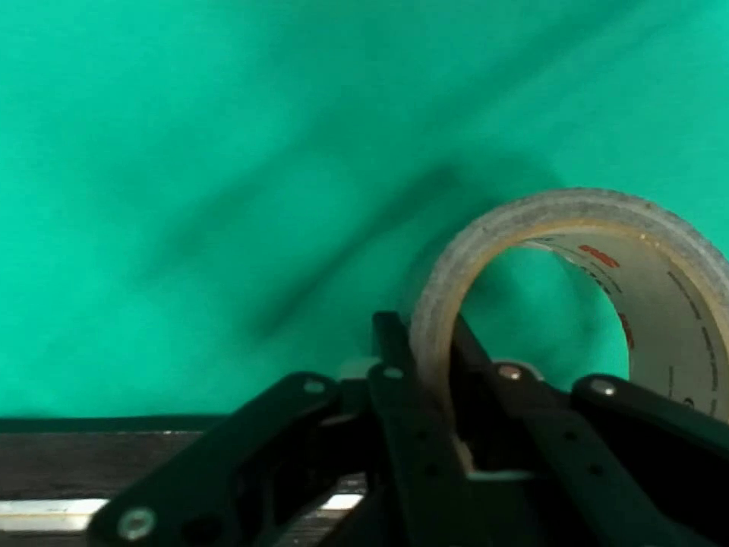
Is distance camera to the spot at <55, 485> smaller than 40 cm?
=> Yes
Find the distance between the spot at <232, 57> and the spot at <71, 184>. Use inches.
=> They're about 2.9 in apart.
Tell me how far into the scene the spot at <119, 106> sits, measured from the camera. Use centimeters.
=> The depth is 18.8 cm.
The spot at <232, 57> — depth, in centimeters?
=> Looks like 19.0 cm.
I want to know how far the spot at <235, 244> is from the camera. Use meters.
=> About 0.204 m from the camera.
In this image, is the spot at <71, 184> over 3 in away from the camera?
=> Yes
